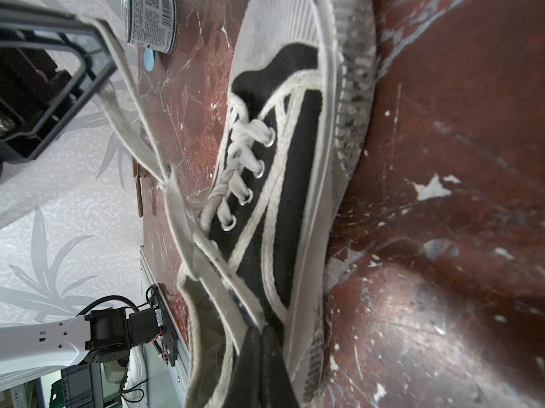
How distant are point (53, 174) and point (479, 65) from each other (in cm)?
81.5

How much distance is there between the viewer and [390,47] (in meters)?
0.109

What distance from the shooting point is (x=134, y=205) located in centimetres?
70.2

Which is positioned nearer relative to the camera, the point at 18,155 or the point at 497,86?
the point at 497,86

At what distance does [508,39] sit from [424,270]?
81 millimetres

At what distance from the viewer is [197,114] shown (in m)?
0.292

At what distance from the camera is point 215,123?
252 millimetres

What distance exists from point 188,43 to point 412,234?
0.337 m

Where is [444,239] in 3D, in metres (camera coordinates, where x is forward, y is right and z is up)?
(0.098, 0.069, -0.013)

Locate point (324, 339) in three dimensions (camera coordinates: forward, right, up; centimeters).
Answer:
(14.9, 3.2, -8.1)

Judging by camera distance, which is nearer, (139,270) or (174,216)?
(174,216)

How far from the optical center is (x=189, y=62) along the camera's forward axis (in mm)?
299

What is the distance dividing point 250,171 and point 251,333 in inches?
2.71

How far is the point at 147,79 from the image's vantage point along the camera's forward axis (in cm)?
50.4

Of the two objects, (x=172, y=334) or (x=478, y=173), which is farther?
(x=172, y=334)

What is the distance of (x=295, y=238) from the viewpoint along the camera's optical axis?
0.350ft

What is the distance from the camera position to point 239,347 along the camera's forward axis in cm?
9.4
